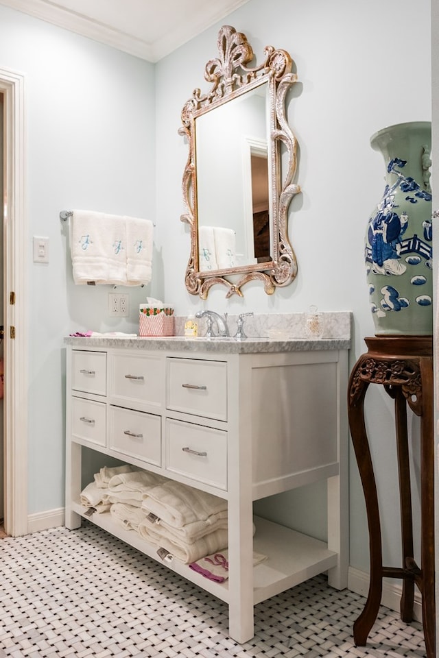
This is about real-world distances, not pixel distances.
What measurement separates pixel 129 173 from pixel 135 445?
59.4 inches

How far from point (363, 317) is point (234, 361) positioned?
1.85ft

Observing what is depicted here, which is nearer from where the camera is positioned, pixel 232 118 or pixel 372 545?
pixel 372 545

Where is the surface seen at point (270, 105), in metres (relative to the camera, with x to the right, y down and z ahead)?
(0.21, -0.91, 2.13)

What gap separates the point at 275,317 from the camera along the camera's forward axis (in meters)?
2.14

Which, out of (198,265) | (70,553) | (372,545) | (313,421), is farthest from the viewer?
(198,265)

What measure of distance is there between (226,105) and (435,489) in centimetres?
189

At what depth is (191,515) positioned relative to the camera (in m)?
1.82

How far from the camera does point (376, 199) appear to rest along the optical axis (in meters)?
1.79

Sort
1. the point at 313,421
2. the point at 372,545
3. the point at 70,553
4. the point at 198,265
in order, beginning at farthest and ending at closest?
the point at 198,265 → the point at 70,553 → the point at 313,421 → the point at 372,545

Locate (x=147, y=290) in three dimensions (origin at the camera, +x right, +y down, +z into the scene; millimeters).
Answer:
(-395, -214, 2875)

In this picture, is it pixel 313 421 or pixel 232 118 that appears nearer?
pixel 313 421

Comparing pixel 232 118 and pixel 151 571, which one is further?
pixel 232 118

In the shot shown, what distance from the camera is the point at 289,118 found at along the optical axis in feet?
6.85

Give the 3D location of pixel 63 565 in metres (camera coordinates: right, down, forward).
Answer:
(-0.61, 0.93, 2.04)

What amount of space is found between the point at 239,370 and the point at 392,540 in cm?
82

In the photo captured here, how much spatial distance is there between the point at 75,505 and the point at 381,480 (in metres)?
1.38

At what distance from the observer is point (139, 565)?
204 centimetres

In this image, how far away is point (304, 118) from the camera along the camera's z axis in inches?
80.1

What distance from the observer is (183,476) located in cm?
174

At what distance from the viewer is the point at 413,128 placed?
56.2 inches

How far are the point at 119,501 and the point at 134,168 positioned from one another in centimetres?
171

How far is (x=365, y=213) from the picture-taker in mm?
1823
